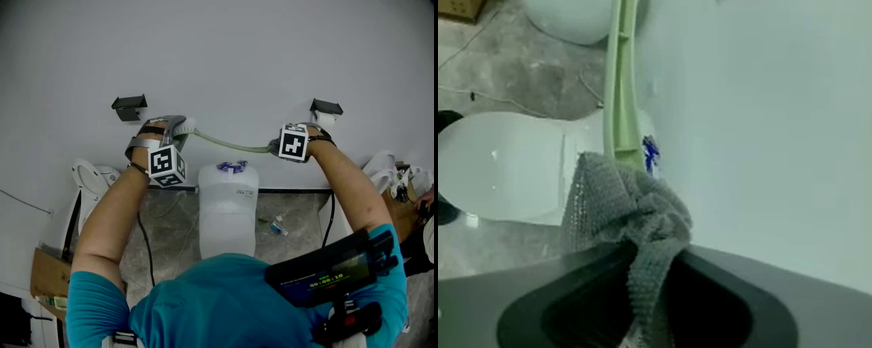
The range from the camera to the spot at [728, 0] is sixty-three centimetres.
Relative to the camera, the spot at [791, 25] sits at a depth of forty-five centimetres.
The distance from the camera to the grey cloth at [627, 221] is eleven centimetres.
The spot at [460, 262] sits eighty-six centimetres from the camera.
Behind the spot at [592, 144], at a greater camera distance, sits the spot at [481, 28], by twenty-three centimetres.
The z-distance from the camera to the spot at [808, 146] is forty-four centimetres.
The range from the camera to the spot at [487, 11] is one hundred centimetres.
